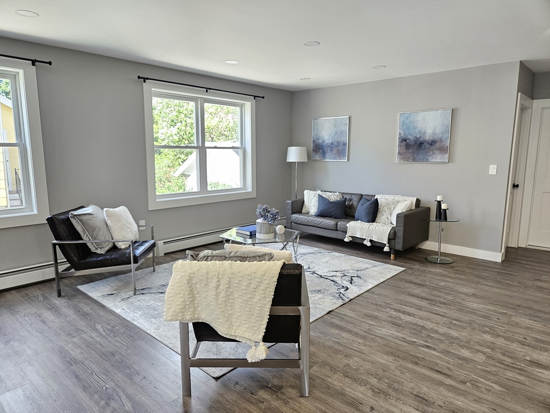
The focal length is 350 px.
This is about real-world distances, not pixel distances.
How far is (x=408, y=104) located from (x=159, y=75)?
3.58m

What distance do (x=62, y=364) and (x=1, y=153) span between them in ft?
8.07

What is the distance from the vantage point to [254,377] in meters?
2.19

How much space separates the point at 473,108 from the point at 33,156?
5.33m

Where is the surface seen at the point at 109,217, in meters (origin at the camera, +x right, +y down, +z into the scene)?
(-1.78, 0.12, 3.73)

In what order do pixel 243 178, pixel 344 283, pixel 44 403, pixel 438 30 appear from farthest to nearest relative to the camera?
pixel 243 178 > pixel 344 283 > pixel 438 30 > pixel 44 403

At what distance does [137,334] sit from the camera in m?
2.74

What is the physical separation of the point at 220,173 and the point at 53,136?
244 cm

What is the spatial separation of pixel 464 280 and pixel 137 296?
11.6ft

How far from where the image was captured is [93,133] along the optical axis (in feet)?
13.5

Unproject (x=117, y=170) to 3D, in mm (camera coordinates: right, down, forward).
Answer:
(-1975, -449, 4363)

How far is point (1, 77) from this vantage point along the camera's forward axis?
11.6 ft

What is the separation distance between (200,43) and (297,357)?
123 inches

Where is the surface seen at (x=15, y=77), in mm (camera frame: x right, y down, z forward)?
(-2695, -1338, 3609)

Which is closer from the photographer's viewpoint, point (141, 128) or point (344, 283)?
point (344, 283)

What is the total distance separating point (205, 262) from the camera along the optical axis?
188 centimetres

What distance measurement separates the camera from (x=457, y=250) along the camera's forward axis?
16.2 feet

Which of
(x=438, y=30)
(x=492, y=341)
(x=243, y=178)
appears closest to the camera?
(x=492, y=341)

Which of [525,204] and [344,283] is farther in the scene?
[525,204]

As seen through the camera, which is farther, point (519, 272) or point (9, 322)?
point (519, 272)

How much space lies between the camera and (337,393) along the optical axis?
205 cm

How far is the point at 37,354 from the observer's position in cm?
246

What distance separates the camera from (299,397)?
201 centimetres
